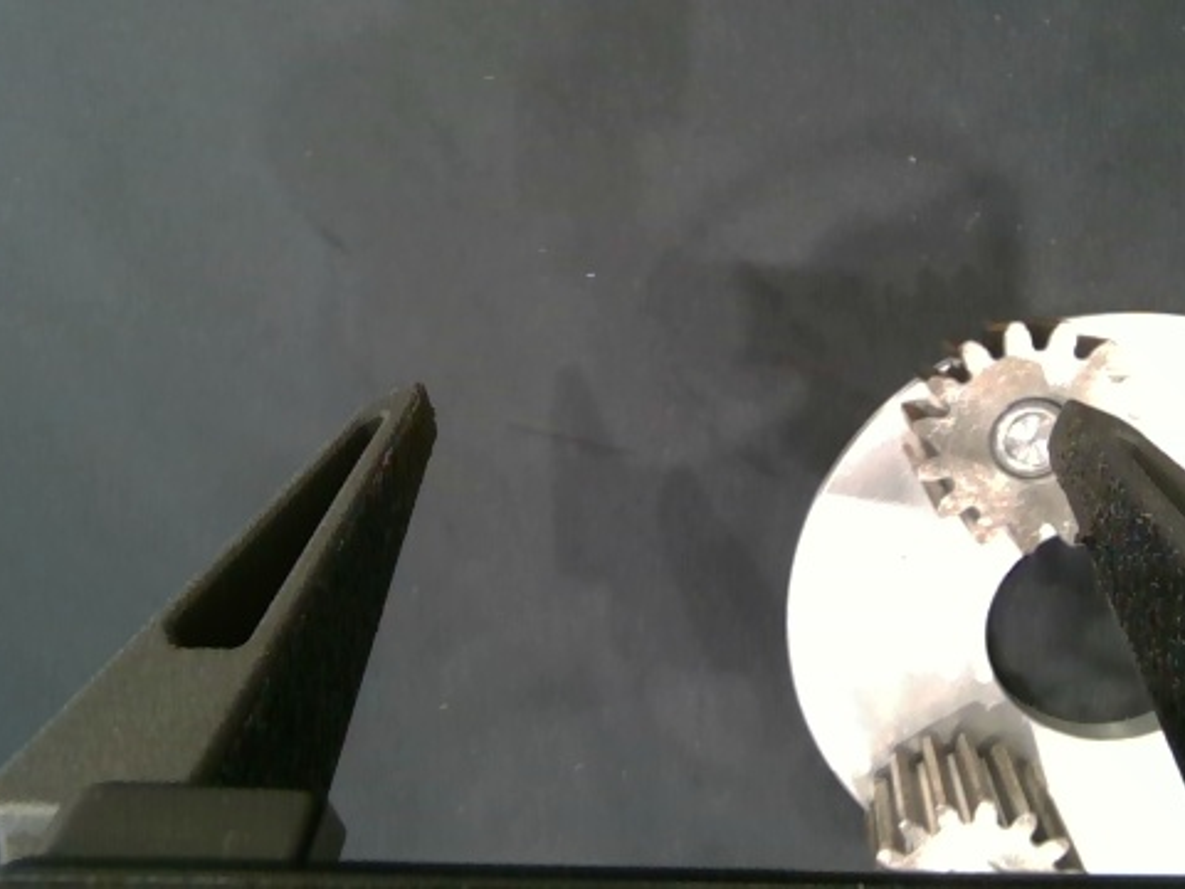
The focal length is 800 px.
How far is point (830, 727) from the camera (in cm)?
18.6
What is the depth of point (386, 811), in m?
0.221
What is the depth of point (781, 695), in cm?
19.5
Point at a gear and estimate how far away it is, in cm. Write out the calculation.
Pixel: (981, 423)
Edge pixels: (971, 528), (1031, 337)
Size in the image = sqrt((1031 - 971)^2 + (528 - 337)^2) = 200 px
Actual size: about 3.8 cm
Distance = focal length * actual size / size in the image = 800 * 3.8 / 200 = 15.2 cm
